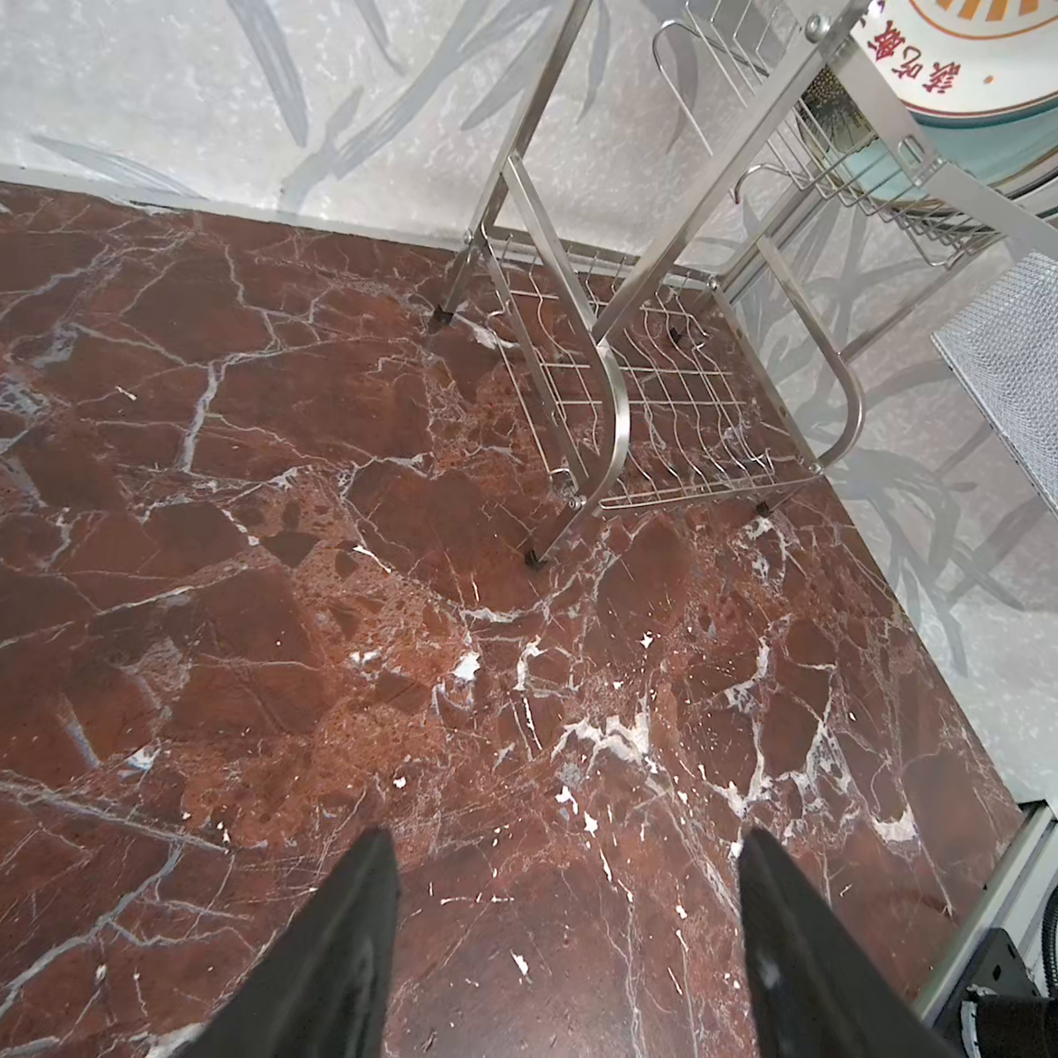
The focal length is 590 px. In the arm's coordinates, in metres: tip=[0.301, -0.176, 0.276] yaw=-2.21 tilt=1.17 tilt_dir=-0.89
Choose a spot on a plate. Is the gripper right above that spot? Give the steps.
Plate: at (977, 60)
Spot straight below the gripper: (291, 947)
Error right in the image ~ 0.175 m
Error up in the image ~ 0.338 m
Image right, in the arm's axes = (cos(yaw), sin(yaw)) = (cos(-2.21), sin(-2.21)) = (-0.597, -0.803)
Image up, in the arm's axes = (-sin(yaw), cos(yaw)) = (0.803, -0.597)
Move = error right * image right + error up * image up = 0.175 * (-0.597, -0.803) + 0.338 * (0.803, -0.597) = (0.167, -0.342) m
Target = tip + move = (0.301, -0.176) + (0.167, -0.342) = (0.468, -0.518) m
Distance to move = sqrt(0.167**2 + (-0.342)**2) = 0.381 m
Lined up (within 0.02 m)? 0.381 >= 0.02, so no
